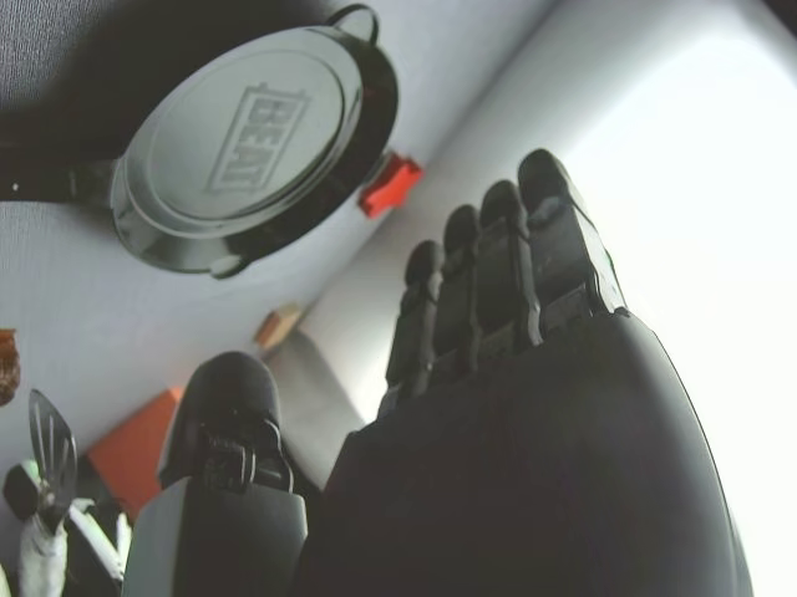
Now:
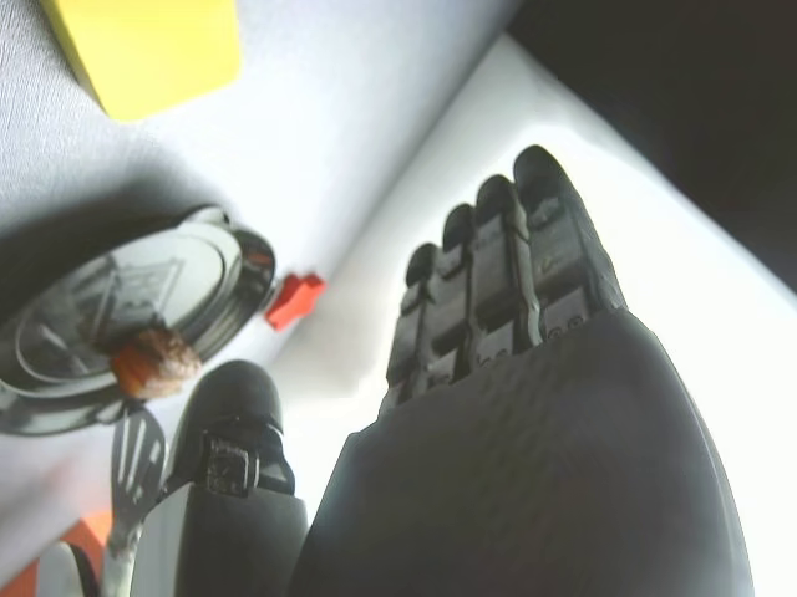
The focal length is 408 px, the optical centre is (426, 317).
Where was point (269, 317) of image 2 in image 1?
[367, 198]
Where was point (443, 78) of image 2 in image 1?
out of view
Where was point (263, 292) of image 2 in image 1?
[374, 158]
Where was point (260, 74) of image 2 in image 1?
out of view
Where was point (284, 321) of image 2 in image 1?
[378, 208]
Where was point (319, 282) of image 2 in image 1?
[417, 169]
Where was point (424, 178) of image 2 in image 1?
[545, 54]
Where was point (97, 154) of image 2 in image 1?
out of view
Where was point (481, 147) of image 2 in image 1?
[620, 18]
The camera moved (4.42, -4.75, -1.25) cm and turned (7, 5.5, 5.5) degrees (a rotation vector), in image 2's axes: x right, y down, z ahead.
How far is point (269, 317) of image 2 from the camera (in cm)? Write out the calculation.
In image 1: (367, 198)
Lens distortion: small
Without the rotation = (367, 198) rotated by (-7, -5.5, -5.5) degrees = (320, 257)
Parallax in y = 257 − 317 = -60 px
Pixels from centre = 257 − 317 = -60 px
Depth = (focal length × move down − pixels from centre × move ahead) ÷ parallax = (408 × (-4.75) − (-60) × (-1.25)) ÷ (-60) = (-1938 − 75) ÷ (-60) = -2013 ÷ (-60) = 33.5 cm
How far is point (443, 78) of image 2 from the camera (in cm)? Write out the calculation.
In image 1: out of view, so can't triangulate
Depth by eye ≈ 30.0 cm
